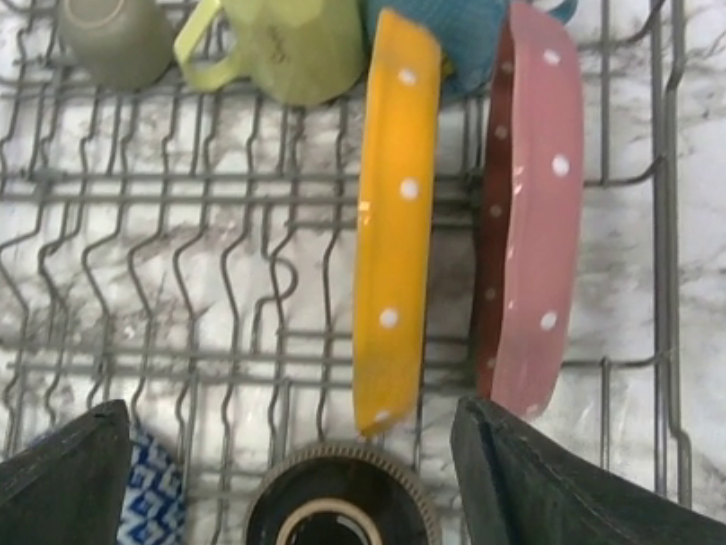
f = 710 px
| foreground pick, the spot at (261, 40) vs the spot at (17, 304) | spot at (261, 40) |
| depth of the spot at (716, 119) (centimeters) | 44.2 |
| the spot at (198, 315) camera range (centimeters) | 44.6 |
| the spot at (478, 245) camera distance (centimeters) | 43.8 |
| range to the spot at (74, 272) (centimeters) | 46.2 |
